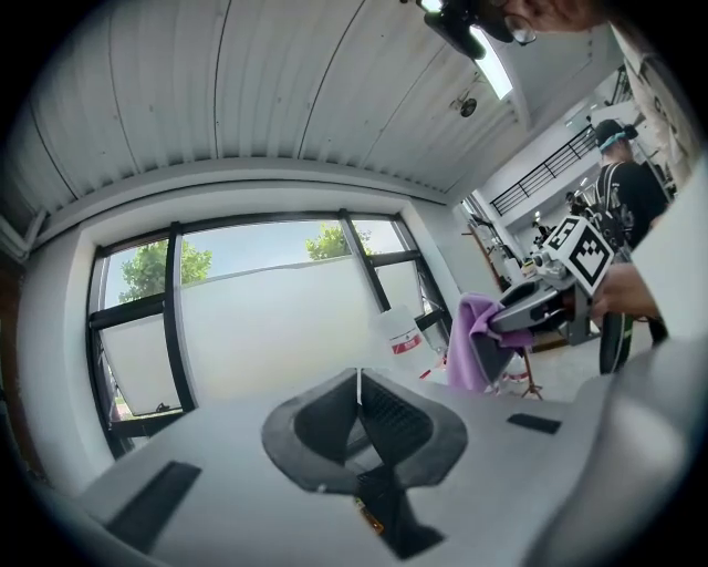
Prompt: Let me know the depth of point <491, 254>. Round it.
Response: 1.91 m from the camera.

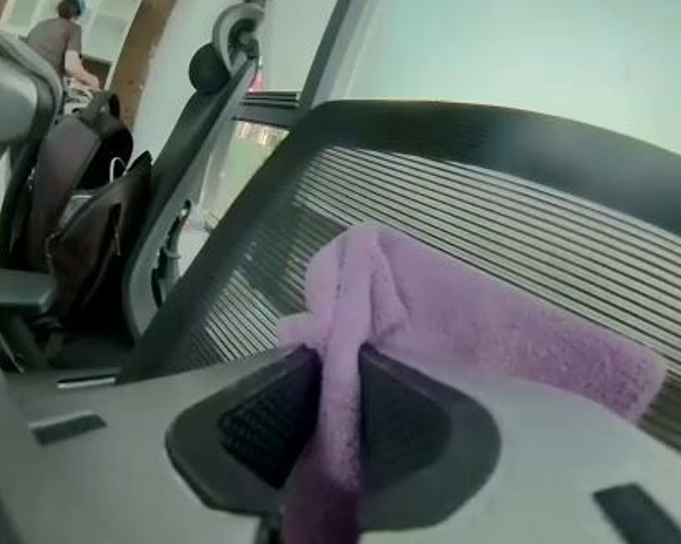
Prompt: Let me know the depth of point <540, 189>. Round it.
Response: 0.11 m from the camera.

